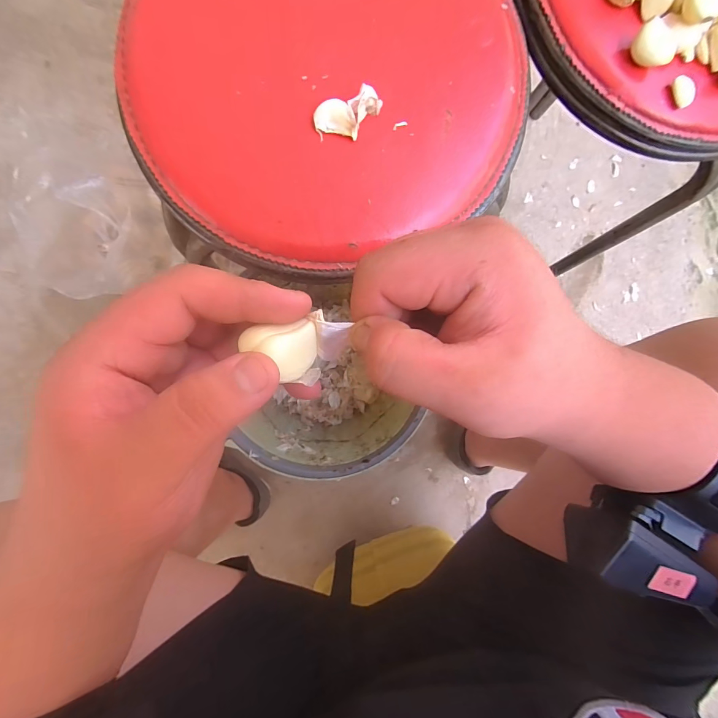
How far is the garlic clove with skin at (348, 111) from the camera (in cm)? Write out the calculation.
Edge pixels: (315, 130), (382, 101)
Actual size ≈ 4.9 cm
Apparent size = √((382 - 315)² + (130 - 101)²) = 73 px
Focal length ≈ 370 px
Distance = focal length × actual size / apparent size = 370 × 4.9 / 73 = 24.8 cm
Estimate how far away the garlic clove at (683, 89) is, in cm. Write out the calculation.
Edge pixels: (683, 74), (683, 108)
Actual size ≈ 2.5 cm
Apparent size = 108 - 74 = 34 px
Distance = focal length × actual size / apparent size = 370 × 2.5 / 34 = 27.2 cm
